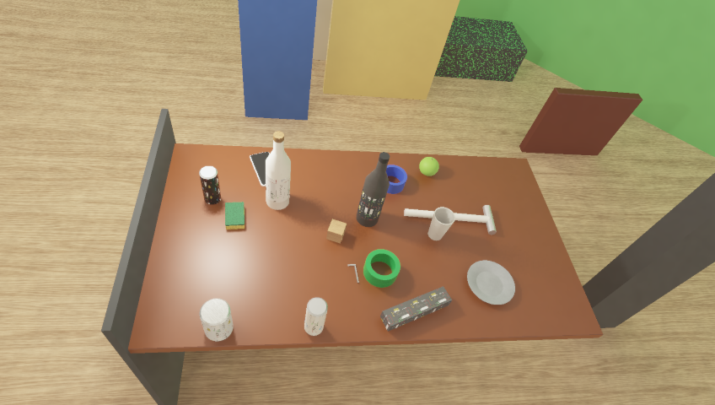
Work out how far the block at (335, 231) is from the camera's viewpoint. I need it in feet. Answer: 5 feet.
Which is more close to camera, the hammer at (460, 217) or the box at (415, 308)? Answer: The box.
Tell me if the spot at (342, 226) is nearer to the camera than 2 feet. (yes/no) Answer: No.
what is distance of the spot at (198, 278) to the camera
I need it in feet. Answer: 4 feet.
